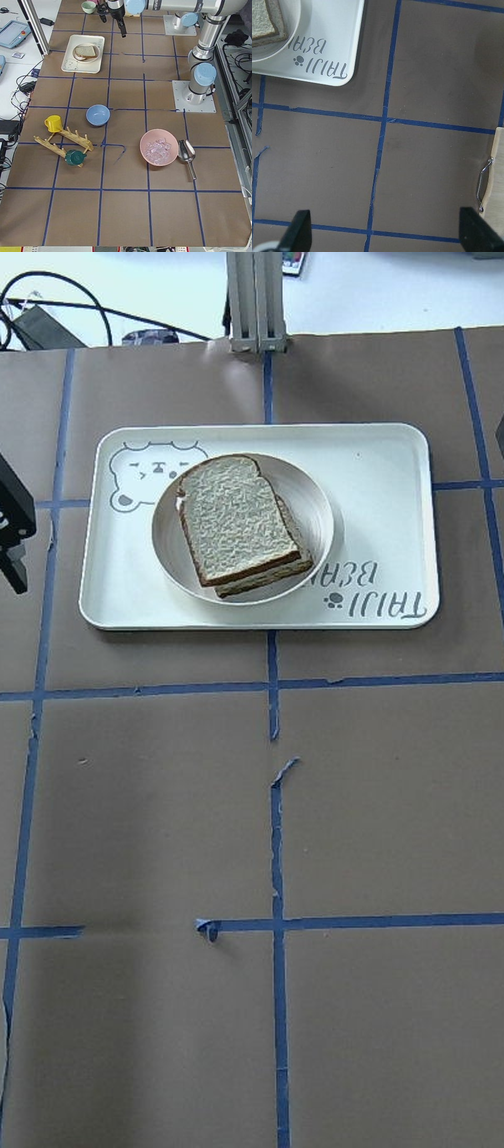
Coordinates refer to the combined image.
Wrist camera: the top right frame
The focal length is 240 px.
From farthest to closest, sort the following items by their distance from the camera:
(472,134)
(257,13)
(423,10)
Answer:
(472,134), (423,10), (257,13)

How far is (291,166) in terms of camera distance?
47.9 cm

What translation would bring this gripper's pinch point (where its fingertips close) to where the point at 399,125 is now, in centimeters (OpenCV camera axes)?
(4.0, -5.8, 32.9)

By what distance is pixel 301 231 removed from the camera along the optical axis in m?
0.123

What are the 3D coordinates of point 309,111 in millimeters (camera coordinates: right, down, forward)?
(-134, -28, 473)

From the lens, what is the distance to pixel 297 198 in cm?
48.8

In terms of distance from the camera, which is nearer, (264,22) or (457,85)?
(264,22)

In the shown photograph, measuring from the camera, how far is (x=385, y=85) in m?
0.480

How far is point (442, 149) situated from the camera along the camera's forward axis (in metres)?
0.501

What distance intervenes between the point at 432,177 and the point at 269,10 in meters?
0.439

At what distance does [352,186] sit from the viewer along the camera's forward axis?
0.495 metres

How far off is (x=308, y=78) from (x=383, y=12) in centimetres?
19.0

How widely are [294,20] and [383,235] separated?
46.5cm

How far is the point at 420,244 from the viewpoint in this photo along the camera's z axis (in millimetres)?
518

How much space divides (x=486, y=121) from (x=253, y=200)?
0.496 metres

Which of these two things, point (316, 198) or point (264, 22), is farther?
point (316, 198)

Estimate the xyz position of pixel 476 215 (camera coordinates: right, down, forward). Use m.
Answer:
(0.053, 0.048, 0.134)

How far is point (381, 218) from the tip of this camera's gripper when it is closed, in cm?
37.0

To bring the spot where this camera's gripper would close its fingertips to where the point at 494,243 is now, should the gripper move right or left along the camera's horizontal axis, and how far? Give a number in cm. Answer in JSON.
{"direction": "right", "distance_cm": 4.9}

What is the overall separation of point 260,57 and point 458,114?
0.402 meters

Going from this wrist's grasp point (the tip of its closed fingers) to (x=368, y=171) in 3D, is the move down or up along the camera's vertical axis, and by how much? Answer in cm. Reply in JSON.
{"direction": "down", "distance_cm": 3.5}

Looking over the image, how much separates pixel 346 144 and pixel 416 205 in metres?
0.192

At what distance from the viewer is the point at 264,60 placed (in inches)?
18.05

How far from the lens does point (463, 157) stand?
50.6 centimetres

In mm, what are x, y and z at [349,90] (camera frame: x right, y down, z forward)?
(-56, -69, 476)

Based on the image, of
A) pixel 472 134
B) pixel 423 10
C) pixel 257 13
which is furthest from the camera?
pixel 472 134
